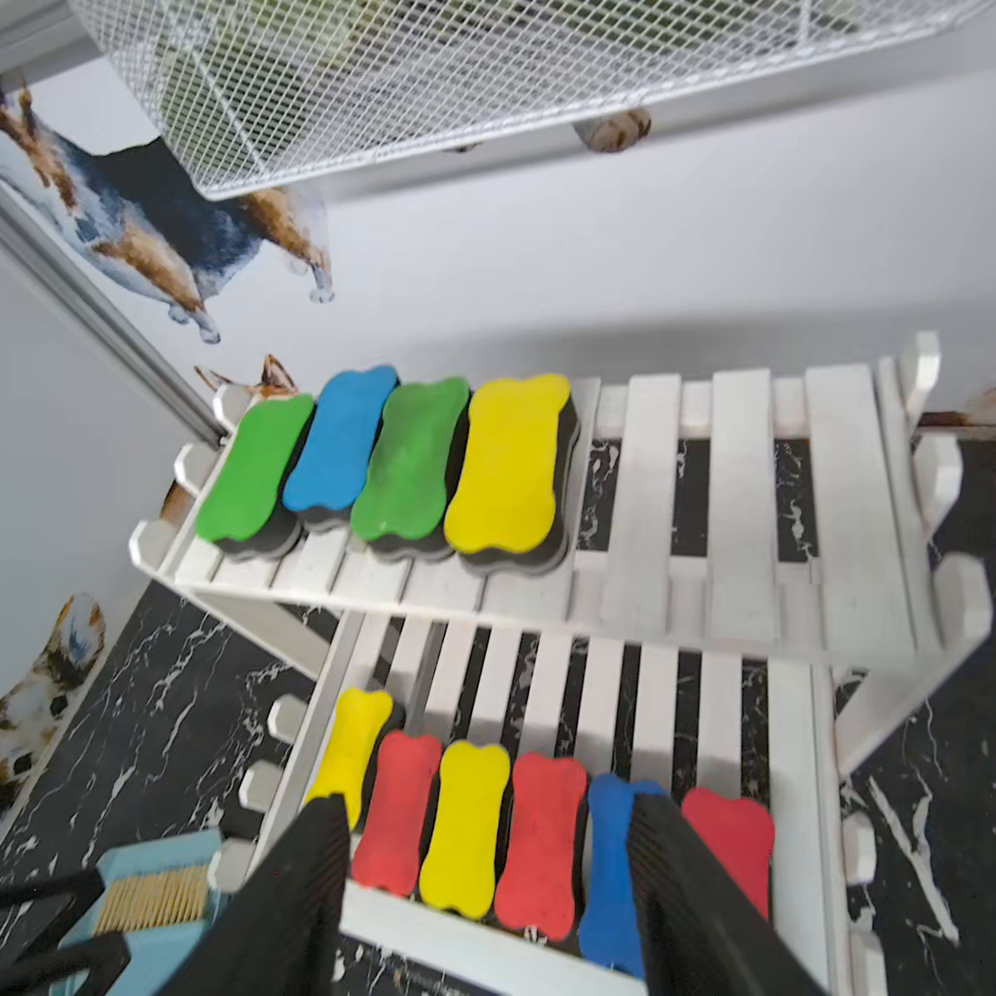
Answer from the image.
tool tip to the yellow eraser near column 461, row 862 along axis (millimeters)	105
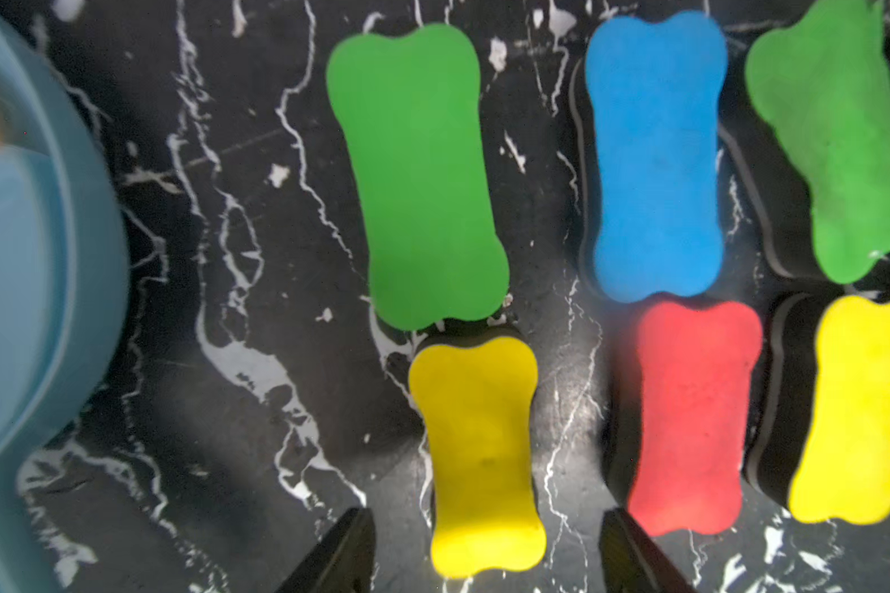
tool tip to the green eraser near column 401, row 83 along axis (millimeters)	50
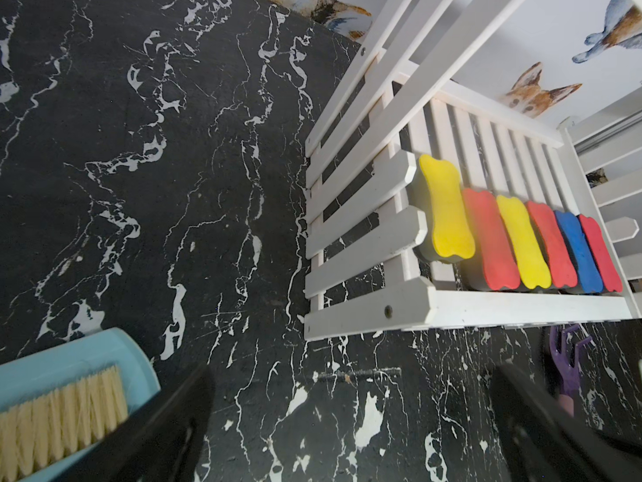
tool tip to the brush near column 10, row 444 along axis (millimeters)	31
